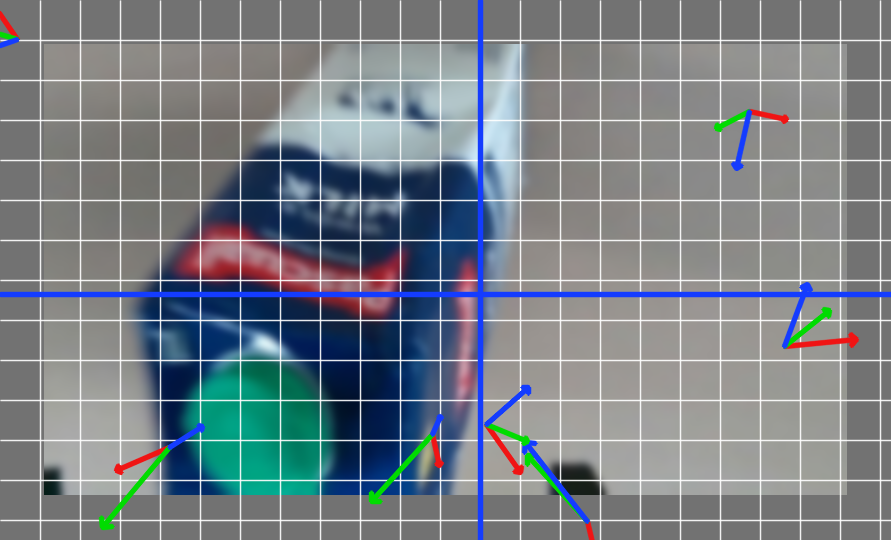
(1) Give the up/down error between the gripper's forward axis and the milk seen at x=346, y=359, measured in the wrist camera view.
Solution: Up: 22 mm
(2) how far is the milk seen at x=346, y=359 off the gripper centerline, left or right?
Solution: Right: 8 mm
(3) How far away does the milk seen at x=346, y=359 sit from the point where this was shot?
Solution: 169 mm
